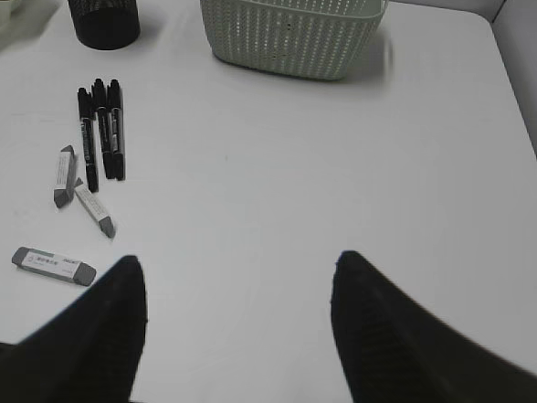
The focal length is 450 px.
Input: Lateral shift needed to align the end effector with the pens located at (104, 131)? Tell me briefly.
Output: I'd say 12.9 centimetres to the left.
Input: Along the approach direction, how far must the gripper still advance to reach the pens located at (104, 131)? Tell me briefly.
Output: 33.2 centimetres forward.
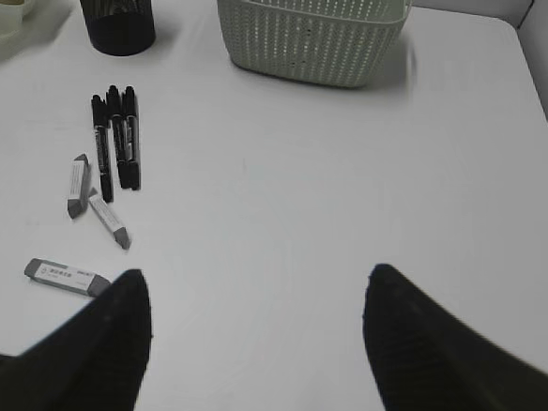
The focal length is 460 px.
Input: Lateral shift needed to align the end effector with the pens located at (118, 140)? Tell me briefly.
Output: I'd say 13.0 centimetres to the left.
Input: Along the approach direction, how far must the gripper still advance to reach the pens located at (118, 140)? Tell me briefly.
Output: 33.2 centimetres forward.
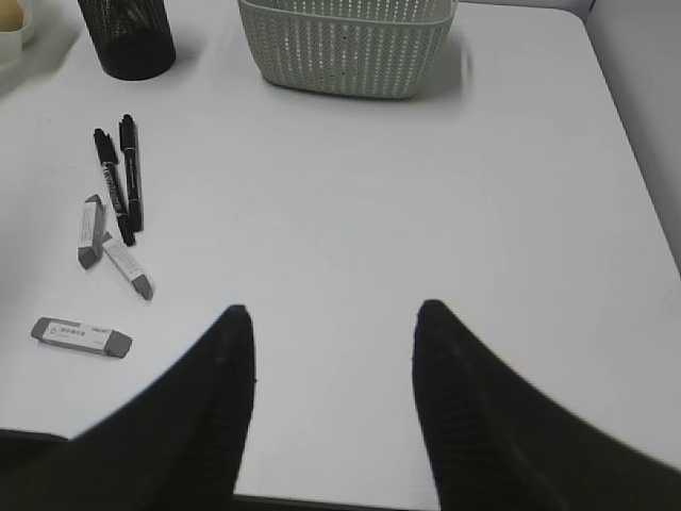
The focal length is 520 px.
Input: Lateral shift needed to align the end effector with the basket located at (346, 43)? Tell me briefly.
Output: I'd say 1.5 centimetres to the right.
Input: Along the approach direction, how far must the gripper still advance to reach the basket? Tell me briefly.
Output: 39.4 centimetres forward.
